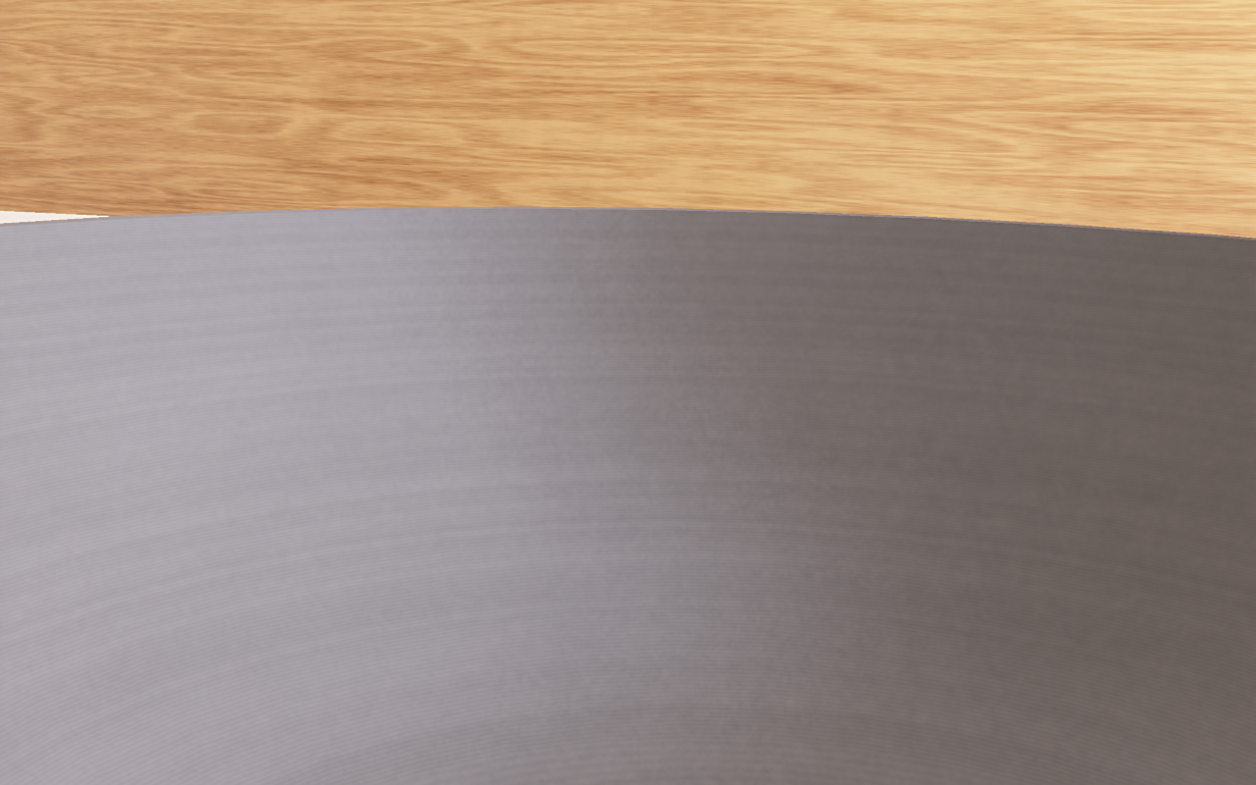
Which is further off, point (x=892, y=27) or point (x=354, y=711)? Point (x=892, y=27).
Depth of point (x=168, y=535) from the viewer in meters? 0.16 meters.
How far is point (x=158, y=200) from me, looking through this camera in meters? 3.05 meters.
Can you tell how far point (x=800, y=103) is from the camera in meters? 2.52 meters.
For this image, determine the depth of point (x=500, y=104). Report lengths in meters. 2.73 meters.
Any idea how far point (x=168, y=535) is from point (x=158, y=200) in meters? 3.05 meters.
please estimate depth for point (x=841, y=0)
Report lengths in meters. 2.47 meters.
